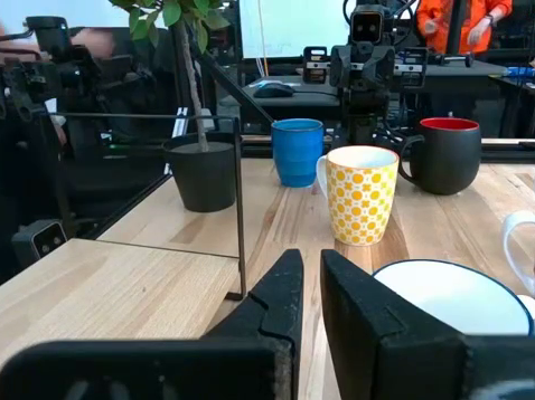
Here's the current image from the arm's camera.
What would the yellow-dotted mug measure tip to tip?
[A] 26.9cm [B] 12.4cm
[B] 12.4cm
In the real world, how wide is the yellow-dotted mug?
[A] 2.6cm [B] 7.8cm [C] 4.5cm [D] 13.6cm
[B] 7.8cm
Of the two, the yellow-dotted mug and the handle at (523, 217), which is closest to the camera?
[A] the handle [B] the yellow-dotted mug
[A] the handle
